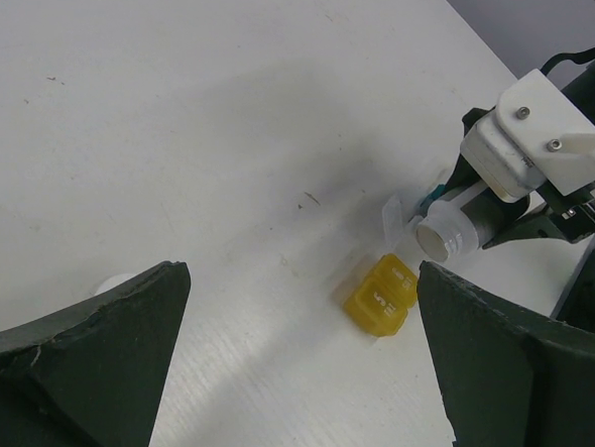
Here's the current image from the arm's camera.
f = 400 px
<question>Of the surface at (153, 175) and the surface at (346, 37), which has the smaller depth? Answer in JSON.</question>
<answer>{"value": "surface at (153, 175)"}</answer>
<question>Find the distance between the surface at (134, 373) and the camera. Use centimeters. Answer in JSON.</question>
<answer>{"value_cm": 10.7}</answer>
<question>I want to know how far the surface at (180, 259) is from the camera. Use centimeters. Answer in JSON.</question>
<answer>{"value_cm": 26.8}</answer>
